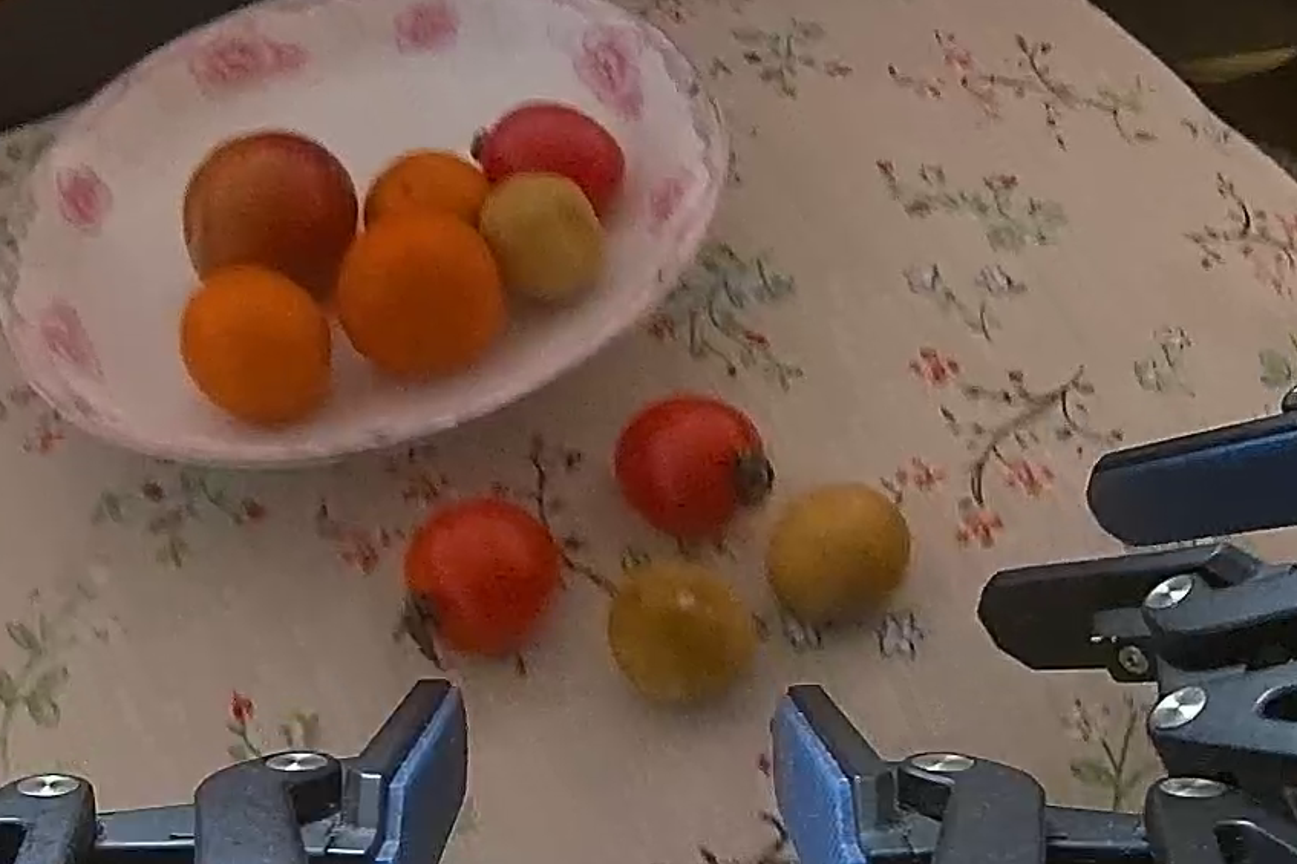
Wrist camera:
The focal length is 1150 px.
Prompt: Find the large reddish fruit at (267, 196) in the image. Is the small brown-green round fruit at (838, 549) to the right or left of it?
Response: Right

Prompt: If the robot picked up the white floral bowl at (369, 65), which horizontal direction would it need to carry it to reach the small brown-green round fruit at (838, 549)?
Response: Right

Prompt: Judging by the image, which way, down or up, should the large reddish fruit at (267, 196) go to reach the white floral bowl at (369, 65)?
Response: Up

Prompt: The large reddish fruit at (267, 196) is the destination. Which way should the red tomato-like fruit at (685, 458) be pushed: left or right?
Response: Left

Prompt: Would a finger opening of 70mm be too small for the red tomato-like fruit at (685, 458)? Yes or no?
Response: No

